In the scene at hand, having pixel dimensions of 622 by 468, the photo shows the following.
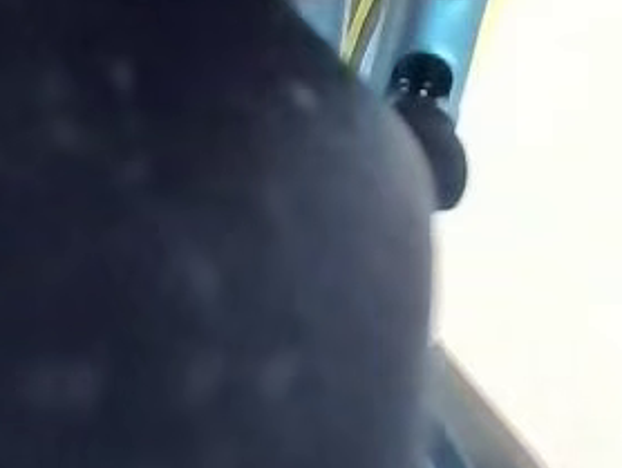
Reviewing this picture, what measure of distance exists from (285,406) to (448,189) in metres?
0.056

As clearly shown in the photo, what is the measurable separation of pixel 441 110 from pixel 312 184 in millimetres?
50

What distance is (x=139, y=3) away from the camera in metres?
0.064

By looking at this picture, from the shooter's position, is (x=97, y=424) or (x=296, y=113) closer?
(x=97, y=424)

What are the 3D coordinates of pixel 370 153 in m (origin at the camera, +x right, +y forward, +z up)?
(0.006, 0.080, 0.009)

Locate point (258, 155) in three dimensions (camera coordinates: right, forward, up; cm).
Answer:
(-0.5, 6.8, 0.8)

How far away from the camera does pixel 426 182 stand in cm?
9.3

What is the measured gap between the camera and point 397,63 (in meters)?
0.116

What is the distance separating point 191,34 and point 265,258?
2.3cm

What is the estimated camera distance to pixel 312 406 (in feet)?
0.217

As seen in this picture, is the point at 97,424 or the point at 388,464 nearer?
the point at 97,424

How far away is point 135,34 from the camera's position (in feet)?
0.205

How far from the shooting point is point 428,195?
0.302 ft

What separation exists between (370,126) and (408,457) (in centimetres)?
3.6

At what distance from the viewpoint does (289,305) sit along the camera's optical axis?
0.220 ft

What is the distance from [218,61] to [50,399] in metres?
0.036

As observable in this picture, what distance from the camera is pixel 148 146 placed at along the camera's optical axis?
0.061 metres

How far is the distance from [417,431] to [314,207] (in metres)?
0.027

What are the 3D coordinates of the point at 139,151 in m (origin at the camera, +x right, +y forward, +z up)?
(-0.015, 0.060, 0.007)

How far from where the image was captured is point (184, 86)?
65 millimetres

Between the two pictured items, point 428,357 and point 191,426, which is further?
point 428,357
